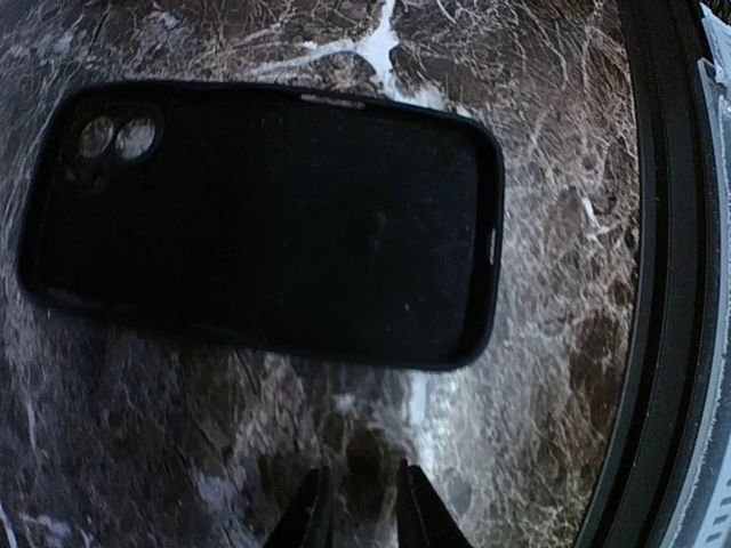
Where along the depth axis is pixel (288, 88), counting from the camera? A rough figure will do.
12 centimeters

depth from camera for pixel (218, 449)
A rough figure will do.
10 centimeters

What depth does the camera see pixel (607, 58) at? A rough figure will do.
13 centimeters

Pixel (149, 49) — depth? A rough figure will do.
11 centimeters

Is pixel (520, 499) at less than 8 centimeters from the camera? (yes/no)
no

